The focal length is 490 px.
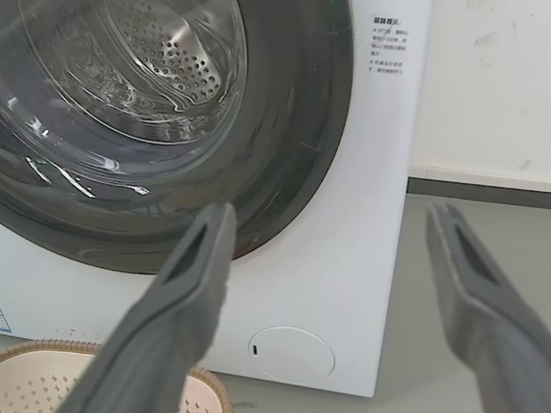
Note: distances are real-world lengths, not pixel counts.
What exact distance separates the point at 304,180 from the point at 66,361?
373 mm

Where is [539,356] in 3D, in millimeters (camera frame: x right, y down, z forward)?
(39, 22, 69)

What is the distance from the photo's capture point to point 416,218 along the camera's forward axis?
103.8 cm

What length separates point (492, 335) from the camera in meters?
0.076

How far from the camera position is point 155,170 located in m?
0.551

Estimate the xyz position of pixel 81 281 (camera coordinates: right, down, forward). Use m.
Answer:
(-0.248, 0.095, 0.649)

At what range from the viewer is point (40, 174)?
55.6 centimetres

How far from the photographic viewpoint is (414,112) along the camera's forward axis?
0.422 m

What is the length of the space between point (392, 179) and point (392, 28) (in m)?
0.143

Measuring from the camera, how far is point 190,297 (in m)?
0.088

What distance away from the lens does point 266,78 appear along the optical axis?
0.421m

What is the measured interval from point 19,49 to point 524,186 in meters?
0.974

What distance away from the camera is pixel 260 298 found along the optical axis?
0.593 m

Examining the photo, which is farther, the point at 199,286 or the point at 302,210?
the point at 302,210

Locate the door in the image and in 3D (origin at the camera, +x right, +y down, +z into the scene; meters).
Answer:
[88, 37], at (-0.196, -0.177, 0.520)

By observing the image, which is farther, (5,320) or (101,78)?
(5,320)

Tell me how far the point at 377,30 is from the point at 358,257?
242 mm
